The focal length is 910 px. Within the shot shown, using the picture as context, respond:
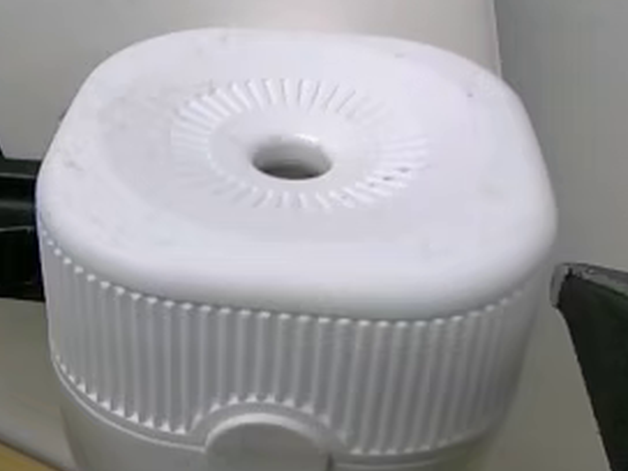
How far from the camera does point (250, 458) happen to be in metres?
0.093

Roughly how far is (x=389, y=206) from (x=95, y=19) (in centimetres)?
7.7

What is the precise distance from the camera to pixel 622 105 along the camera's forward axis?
0.170 metres

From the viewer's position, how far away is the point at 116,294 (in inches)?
3.37

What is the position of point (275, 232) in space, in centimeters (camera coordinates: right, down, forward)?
(-0.4, 0.0, 8.8)

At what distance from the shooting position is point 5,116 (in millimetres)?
164

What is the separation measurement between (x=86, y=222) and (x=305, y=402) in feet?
0.091

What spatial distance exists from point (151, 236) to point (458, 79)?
46mm

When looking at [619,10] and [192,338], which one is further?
[619,10]

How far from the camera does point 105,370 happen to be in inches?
3.63

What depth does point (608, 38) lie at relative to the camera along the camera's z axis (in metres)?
0.163

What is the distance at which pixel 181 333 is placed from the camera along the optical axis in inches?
3.39

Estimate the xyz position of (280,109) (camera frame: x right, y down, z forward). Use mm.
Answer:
(-4, -15, 106)

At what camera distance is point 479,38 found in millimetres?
148

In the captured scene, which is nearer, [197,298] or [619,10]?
[197,298]

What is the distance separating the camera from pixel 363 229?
3.49 inches

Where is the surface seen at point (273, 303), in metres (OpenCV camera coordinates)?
(-0.004, 0.006, 0.084)

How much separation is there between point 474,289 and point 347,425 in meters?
0.018

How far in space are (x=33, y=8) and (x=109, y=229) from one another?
0.247ft
